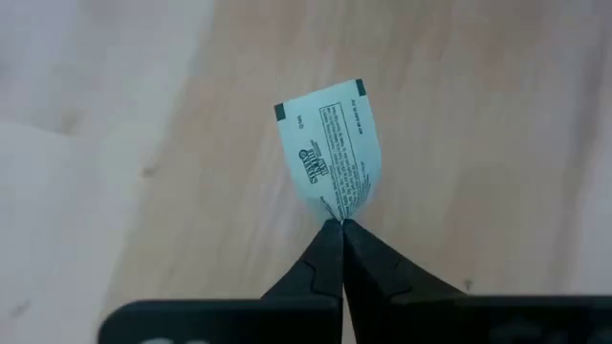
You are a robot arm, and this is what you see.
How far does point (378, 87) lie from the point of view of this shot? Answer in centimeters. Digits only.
14.0
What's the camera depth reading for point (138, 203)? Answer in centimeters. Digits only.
13.9
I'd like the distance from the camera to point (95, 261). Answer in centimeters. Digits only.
13.7
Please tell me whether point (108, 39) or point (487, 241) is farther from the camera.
point (108, 39)
